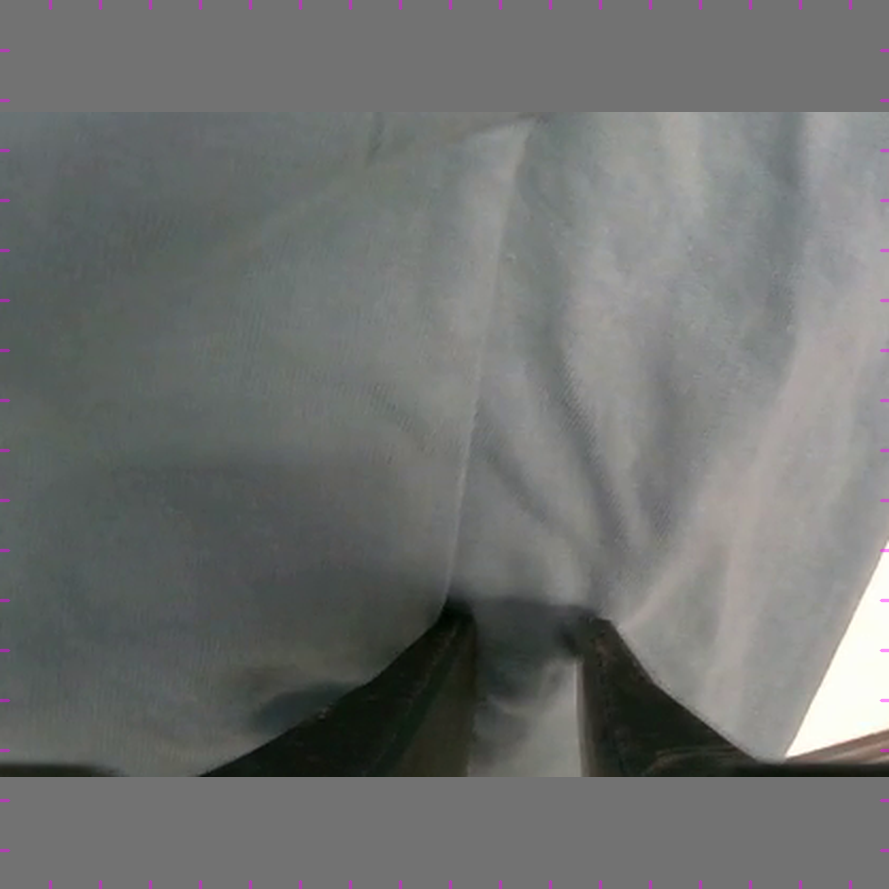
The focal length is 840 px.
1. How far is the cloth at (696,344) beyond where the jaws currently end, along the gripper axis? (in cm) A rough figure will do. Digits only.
4
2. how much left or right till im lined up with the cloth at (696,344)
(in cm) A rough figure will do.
right: 3
